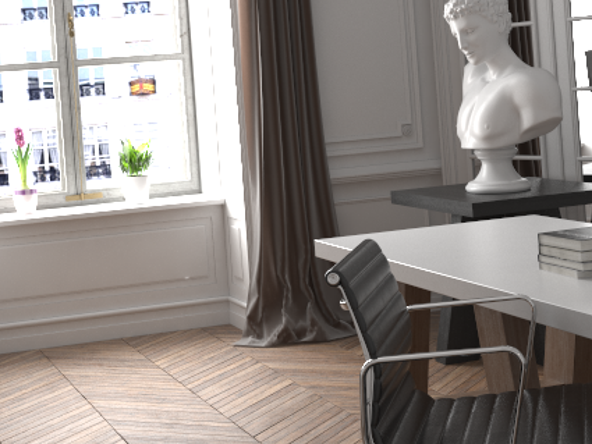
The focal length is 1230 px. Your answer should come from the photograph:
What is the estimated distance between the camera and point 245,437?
4.73 metres

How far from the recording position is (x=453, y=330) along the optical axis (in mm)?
5680

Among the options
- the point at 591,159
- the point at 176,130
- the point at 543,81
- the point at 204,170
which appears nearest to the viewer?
the point at 543,81

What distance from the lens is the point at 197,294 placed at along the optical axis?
6.76m

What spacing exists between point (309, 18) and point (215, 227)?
1.27 meters

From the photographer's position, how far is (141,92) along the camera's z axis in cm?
972

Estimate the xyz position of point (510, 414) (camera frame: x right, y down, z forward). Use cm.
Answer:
(49, 44, 297)

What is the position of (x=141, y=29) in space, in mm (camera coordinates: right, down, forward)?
(-1226, -1526, 9663)

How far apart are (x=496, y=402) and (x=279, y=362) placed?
286 cm

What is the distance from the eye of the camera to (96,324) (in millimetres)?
6545

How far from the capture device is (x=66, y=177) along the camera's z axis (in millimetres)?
6736

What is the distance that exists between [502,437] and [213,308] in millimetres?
4088

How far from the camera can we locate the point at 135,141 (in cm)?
975

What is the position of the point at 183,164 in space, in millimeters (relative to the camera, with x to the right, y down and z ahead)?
(-656, -331, 7157)

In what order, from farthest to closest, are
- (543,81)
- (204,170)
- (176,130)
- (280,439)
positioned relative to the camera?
(176,130), (204,170), (543,81), (280,439)

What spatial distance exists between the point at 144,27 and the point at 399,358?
24.2ft

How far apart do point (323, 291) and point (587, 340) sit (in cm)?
226

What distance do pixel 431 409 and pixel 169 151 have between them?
6.90 meters

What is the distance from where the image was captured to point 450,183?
22.0ft

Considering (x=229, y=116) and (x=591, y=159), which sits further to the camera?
(x=229, y=116)

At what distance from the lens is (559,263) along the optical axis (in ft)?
11.5
